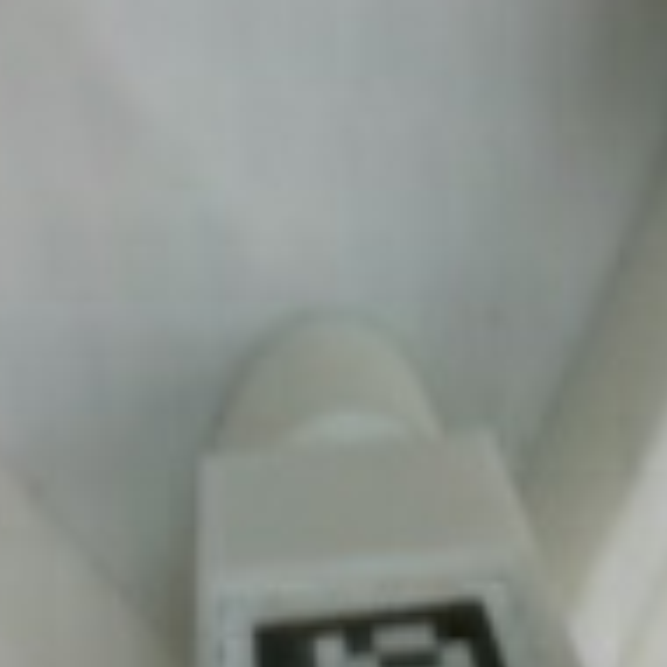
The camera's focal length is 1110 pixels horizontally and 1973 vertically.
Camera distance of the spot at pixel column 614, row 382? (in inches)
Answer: 5.3 inches
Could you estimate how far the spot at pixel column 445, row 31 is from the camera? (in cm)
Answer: 14.0 centimetres
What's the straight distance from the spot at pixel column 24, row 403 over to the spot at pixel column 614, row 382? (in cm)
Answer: 7.4 centimetres
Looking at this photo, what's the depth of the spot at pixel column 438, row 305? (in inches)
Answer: 5.7 inches
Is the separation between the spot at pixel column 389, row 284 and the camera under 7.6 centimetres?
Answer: no
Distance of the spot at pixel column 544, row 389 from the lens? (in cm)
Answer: 14.8 centimetres
